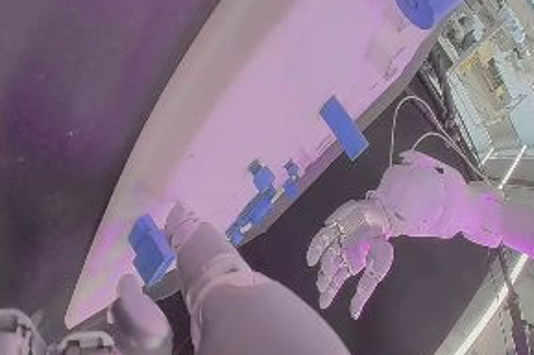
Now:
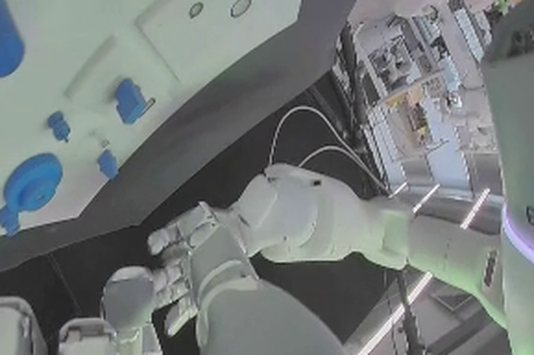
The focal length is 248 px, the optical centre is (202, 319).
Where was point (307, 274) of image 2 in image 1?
[414, 261]
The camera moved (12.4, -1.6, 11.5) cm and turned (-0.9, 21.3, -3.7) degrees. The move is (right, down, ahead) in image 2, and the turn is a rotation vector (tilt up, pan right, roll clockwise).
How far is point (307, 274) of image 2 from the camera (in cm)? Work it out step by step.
Match in image 1: (414, 261)
Lens distortion: too large to triangulate
Depth ≈ 110.8 cm
